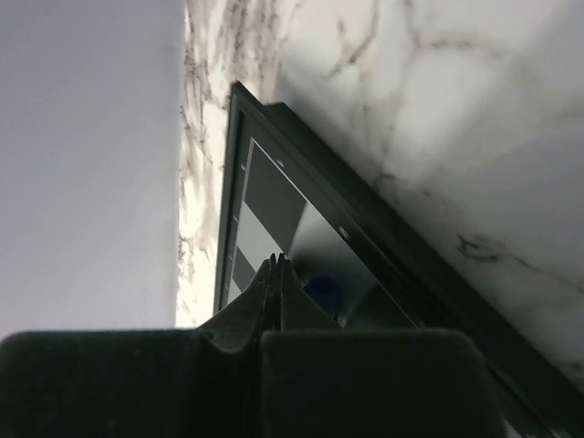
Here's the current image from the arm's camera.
Check whether the distance from the camera to point [385, 278] exceeds 70 millimetres.
Yes
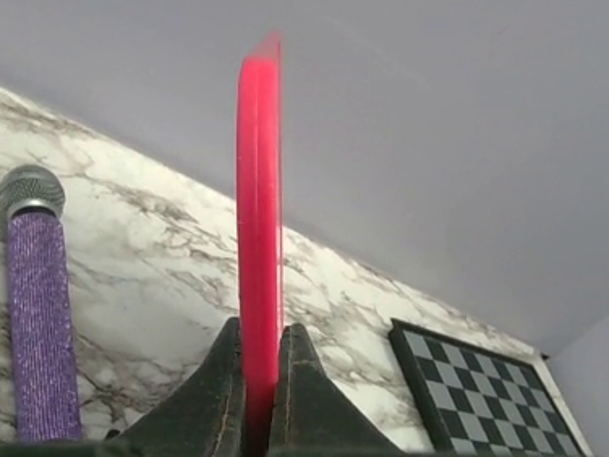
Check whether the distance from the camera to point [13, 98] exceeds 390 millimetres.
Yes
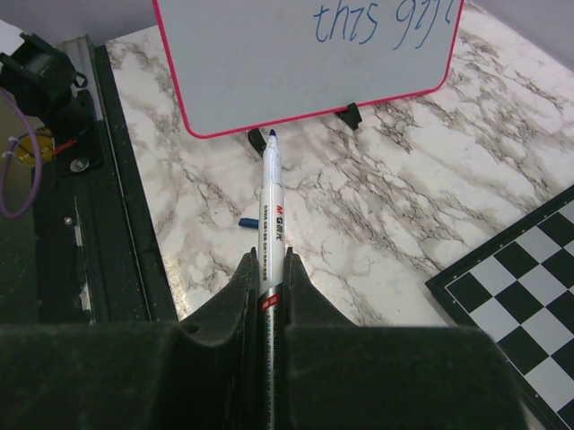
Check whether the distance from the camera to point [57, 282] exceeds 200 millimetres.
Yes
